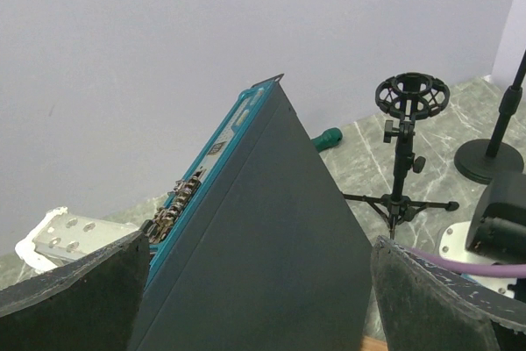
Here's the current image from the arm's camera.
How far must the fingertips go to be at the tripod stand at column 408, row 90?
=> 44.7 cm
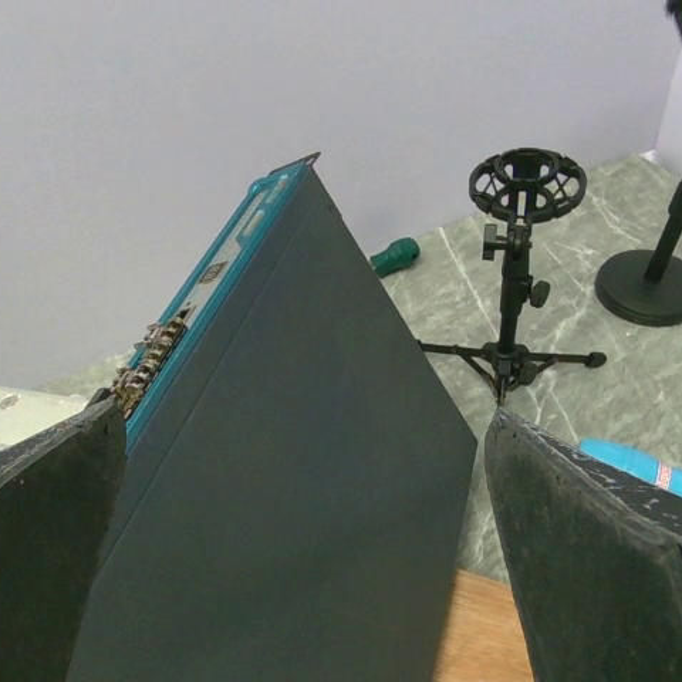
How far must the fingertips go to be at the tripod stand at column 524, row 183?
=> 41.5 cm
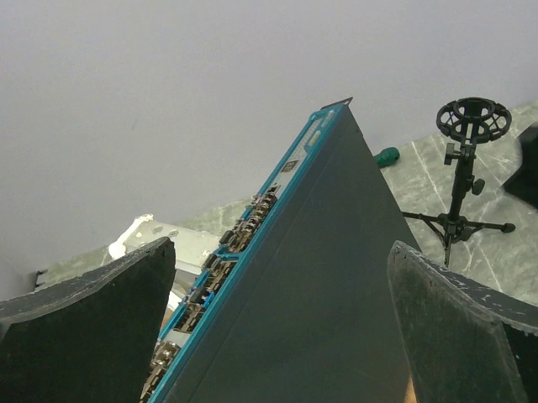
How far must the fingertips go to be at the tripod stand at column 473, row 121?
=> 43.4 cm
